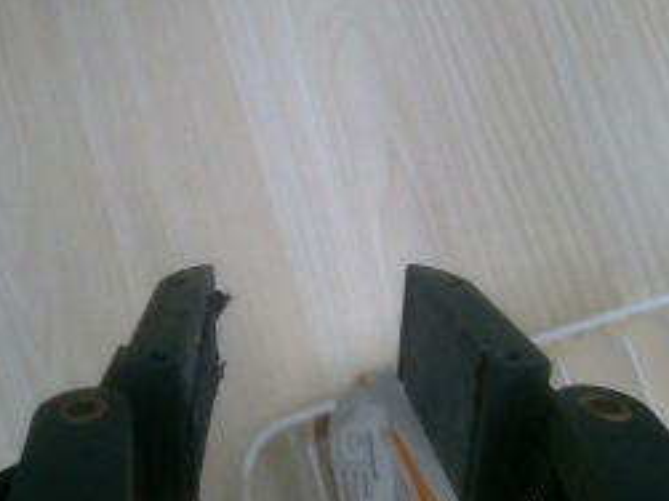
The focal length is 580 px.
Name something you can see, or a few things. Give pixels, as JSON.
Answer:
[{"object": "packet", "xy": [387, 483]}]

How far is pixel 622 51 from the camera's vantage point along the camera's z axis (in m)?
0.352

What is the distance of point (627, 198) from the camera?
0.339m

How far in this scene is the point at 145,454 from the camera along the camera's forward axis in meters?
0.070

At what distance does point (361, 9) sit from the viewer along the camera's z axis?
0.326 metres

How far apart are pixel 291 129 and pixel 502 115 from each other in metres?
0.116

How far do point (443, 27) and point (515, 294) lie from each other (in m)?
0.151

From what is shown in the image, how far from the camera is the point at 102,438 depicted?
60 millimetres

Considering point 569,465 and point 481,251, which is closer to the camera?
point 569,465

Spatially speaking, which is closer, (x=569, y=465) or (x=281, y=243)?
(x=569, y=465)

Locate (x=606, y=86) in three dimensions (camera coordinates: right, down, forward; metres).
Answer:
(0.149, -0.091, 0.347)

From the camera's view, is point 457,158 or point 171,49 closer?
point 171,49

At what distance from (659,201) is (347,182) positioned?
173mm

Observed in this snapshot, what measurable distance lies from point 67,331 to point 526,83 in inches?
10.93

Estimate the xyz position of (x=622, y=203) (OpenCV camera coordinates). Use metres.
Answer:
(0.154, -0.025, 0.338)

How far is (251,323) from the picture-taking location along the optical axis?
0.289m

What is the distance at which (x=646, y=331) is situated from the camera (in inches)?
10.26

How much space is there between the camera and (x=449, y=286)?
96 millimetres
